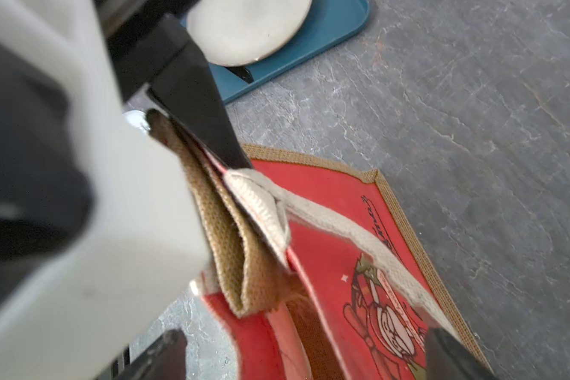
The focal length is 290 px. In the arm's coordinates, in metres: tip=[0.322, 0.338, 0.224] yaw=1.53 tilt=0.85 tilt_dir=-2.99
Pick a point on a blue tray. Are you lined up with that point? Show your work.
Blue tray: at (340, 5)
Where the gripper would land if it went straight down: (353, 312)
Gap right in the picture ≈ 0.003 m
Gap up in the picture ≈ 0.373 m
Picture right, in the arm's axes = (cos(yaw), sin(yaw)) = (cos(1.53), sin(1.53)) = (0.041, 0.999)
Picture up, in the arm's axes = (-sin(yaw), cos(yaw)) = (-0.999, 0.041)
Move = gap right · picture right + gap up · picture up = 0.003 · (0.041, 0.999) + 0.373 · (-0.999, 0.041) = (-0.373, 0.018) m
Goal = tip + move = (0.322, 0.338) + (-0.373, 0.018) = (-0.051, 0.356) m
Distance to move = √((-0.373)² + 0.018²) = 0.373 m
Lined up (within 0.02 m)? 0.373 ≥ 0.02, so no
